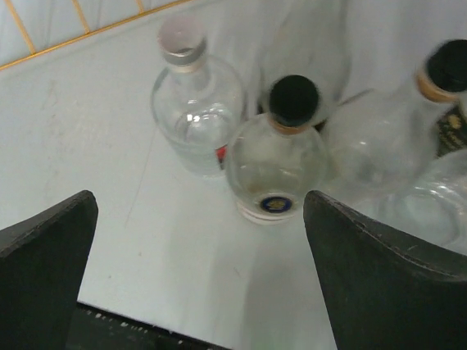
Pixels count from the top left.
Query: Where does the small round blue badge sit laterally compared with the fingertips?
Result: 6.2 cm right
Query: Are my finger tips less than 7.9 cm off from the tall bottle at 197,96? Write 1 for yes and 0 for no.
Result: 0
Query: would 6 cm of forward travel leave the gripper short of the dark label at 460,136
Write 1 for yes and 0 for no.
Result: 1
Query: Give me the range from the camera to the small round blue badge.
Result: 28.7 cm
Query: Please say if the dark label at 460,136 is on the left or right of the tool.
Result: right
